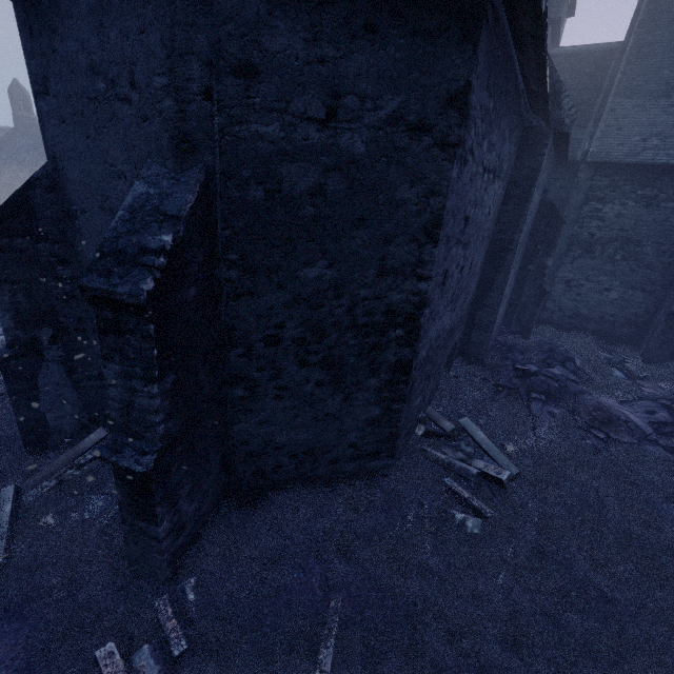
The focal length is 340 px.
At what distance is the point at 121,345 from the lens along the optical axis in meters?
3.32

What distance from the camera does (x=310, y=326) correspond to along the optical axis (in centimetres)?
464

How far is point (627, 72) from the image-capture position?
42.2 ft

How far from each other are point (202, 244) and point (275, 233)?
2.72 feet

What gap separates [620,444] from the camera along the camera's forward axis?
7910 millimetres

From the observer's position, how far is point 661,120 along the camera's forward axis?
12070mm

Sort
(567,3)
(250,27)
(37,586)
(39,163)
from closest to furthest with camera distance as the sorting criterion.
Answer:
1. (250,27)
2. (37,586)
3. (567,3)
4. (39,163)

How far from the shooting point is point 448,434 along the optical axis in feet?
23.4

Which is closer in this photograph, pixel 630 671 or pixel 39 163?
pixel 630 671

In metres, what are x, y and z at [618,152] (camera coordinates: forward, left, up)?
(12.20, -10.19, 6.69)

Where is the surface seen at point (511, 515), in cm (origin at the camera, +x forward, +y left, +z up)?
(580, -300, -307)

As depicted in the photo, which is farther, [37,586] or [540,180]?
[540,180]

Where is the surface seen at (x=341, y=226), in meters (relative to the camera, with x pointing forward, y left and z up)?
(4.21, -0.06, 1.38)

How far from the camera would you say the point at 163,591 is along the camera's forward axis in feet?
13.3

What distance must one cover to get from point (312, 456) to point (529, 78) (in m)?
7.69

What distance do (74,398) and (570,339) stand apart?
16.2m

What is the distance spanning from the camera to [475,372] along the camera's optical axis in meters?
10.6

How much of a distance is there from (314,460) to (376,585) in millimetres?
1928

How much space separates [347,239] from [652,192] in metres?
14.3

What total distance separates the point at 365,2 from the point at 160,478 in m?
5.44

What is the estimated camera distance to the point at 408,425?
21.4ft

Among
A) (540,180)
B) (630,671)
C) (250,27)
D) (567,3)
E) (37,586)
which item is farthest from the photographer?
(567,3)

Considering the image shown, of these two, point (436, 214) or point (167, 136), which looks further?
point (436, 214)
